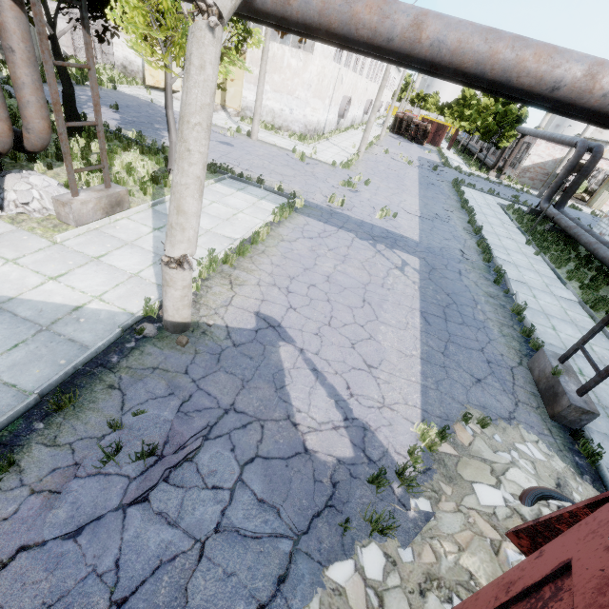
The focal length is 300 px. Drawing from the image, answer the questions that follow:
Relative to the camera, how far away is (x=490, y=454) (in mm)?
5211

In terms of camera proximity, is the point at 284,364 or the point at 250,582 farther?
the point at 284,364

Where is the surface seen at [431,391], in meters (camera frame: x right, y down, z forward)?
(2.57, 1.76, 6.17)

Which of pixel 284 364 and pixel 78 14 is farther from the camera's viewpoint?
pixel 78 14

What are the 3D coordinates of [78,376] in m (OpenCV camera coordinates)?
(-3.41, 1.08, 4.59)

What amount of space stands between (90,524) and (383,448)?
155 inches

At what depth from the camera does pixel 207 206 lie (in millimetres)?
10367

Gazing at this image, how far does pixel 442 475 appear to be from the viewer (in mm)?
4730

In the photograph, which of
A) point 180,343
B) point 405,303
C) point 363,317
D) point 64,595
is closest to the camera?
point 64,595

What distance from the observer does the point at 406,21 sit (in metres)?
3.94

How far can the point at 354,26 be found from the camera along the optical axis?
4121 mm

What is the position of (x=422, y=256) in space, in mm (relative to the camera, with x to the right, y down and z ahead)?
(4532, -1838, 11648)

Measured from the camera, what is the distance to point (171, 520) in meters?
3.52

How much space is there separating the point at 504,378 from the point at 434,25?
6.86 m

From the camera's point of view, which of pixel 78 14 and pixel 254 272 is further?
pixel 78 14

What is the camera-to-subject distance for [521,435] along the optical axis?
5.77 meters

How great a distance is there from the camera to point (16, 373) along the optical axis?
440 cm

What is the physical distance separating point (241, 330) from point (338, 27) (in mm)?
5096

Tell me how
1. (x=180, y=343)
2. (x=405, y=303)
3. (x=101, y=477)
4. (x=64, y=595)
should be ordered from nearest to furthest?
1. (x=64, y=595)
2. (x=101, y=477)
3. (x=180, y=343)
4. (x=405, y=303)

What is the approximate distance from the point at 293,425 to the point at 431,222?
1397cm

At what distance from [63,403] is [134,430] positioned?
102 cm

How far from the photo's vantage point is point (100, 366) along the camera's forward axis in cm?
480

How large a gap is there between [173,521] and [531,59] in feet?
23.1
